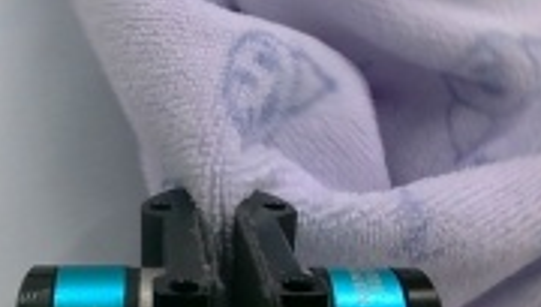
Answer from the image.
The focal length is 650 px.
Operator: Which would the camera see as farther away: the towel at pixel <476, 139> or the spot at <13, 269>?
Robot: The towel at pixel <476, 139> is further away.
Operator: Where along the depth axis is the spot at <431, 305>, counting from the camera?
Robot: Around 8.6 cm.
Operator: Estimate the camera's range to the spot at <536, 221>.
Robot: 13.4 cm or so.
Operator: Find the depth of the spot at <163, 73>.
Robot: Maybe 12.1 cm.
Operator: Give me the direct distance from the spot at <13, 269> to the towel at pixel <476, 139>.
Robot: Estimated: 11.8 cm.
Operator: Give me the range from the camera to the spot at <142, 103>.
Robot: The depth is 12.0 cm.
